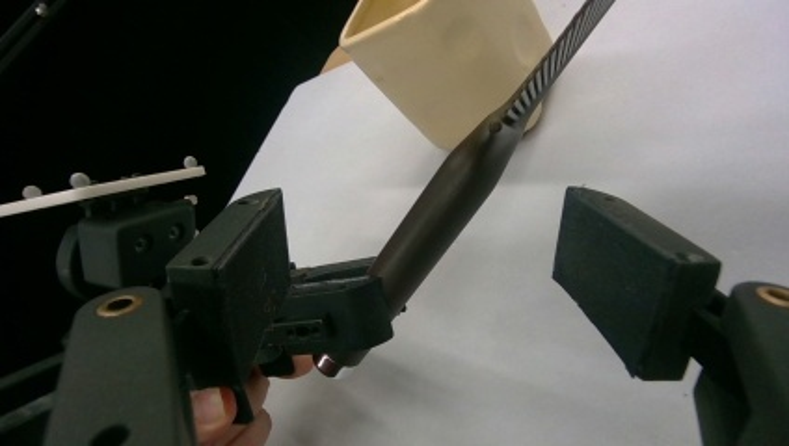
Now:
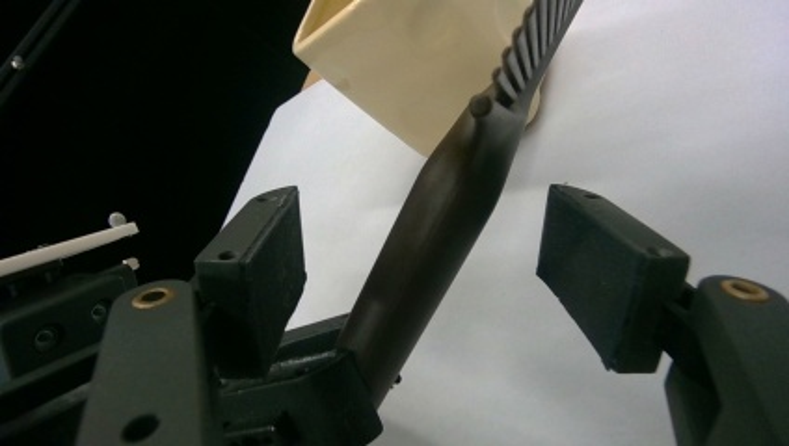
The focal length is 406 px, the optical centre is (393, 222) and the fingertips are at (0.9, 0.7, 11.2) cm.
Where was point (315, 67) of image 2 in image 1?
[357, 62]
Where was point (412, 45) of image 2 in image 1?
[443, 55]
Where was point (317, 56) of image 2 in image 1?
[360, 53]
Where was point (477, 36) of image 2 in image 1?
[497, 56]
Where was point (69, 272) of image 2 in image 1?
[150, 199]
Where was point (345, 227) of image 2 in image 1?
[358, 200]
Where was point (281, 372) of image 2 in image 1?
[328, 286]
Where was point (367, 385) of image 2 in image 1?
[387, 303]
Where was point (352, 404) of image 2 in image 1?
[376, 313]
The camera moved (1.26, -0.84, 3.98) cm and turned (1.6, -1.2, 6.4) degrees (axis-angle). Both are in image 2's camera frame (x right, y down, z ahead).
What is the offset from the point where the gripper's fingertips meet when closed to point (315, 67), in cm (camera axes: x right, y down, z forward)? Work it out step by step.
In image 1: (357, 62)
Lens distortion: small
Without the rotation = (357, 62) rotated by (-1.6, 1.2, -6.4) degrees = (349, 80)
Disparity in x = 349 - 315 = 34 px
Pixels from centre = 349 - 393 = -44 px
Depth = (focal length * move right - pixels from centre * move ahead) / disparity = (406 * 1.26 - (-44) * 3.98) / 34 = (511.56 - (-175.12)) / 34 = 686.68 / 34 = 20.2 cm
Right of the camera = (x - centre x) * depth / focal length = (315 - 393) * 20.2 / 406 = -3.9 cm
Down from the camera = (y - centre y) * depth / focal length = (67 - 222) * 20.2 / 406 = -7.7 cm
From the fingertips = (right, down, depth) - fingertips = (-3.9, -7.7, 20.2) - (0.9, 0.7, 11.2) = (-4.8, -8.4, 9.0) cm
Between the fingers? no
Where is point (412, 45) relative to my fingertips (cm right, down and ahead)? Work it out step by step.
In image 1: (443, 55)
Lens distortion: small
Without the rotation = (443, 55) rotated by (-1.6, 1.2, -6.4) degrees = (433, 63)
Disparity in x = 433 - 412 = 21 px
Pixels from centre = 433 - 393 = 40 px
Depth = (focal length * move right - pixels from centre * move ahead) / disparity = (406 * 1.26 - 40 * 3.98) / 21 = (511.56 - 159.2) / 21 = 352.36 / 21 = 16.8 cm
Right of the camera = (x - centre x) * depth / focal length = (412 - 393) * 16.8 / 406 = 0.8 cm
Down from the camera = (y - centre y) * depth / focal length = (45 - 222) * 16.8 / 406 = -7.3 cm
From the fingertips = (right, down, depth) - fingertips = (0.8, -7.3, 16.8) - (0.9, 0.7, 11.2) = (-0.1, -8.0, 5.6) cm
Between the fingers? no
